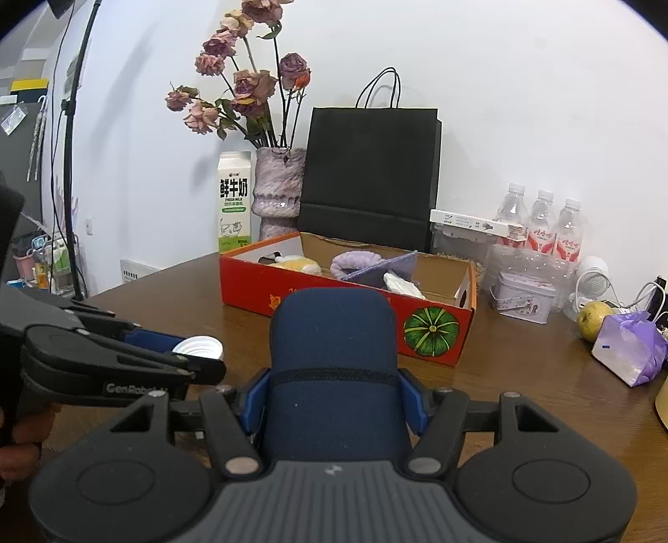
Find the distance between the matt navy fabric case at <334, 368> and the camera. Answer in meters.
~0.113 meters
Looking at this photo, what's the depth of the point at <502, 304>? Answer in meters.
~0.467 meters
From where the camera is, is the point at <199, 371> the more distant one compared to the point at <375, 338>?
yes
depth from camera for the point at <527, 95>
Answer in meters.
~0.429 meters
